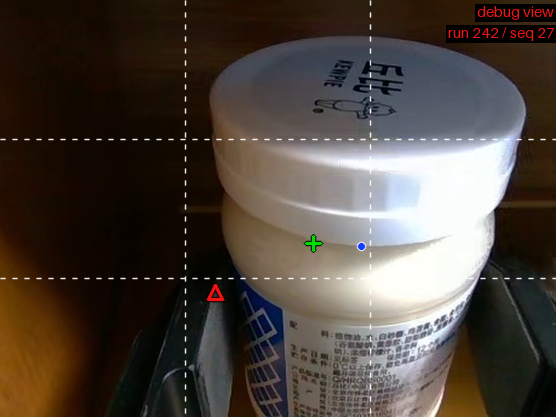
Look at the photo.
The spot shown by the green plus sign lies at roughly 0.069 metres from the camera.
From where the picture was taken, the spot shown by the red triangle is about 0.085 metres away.
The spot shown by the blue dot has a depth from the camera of 0.068 metres.
